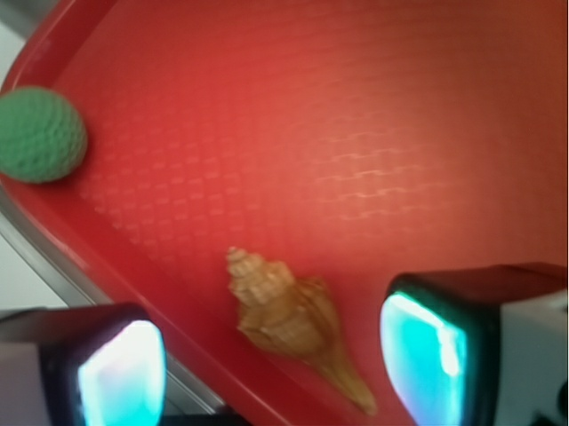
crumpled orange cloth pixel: Crumpled orange cloth not visible
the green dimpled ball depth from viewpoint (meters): 0.10
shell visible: True
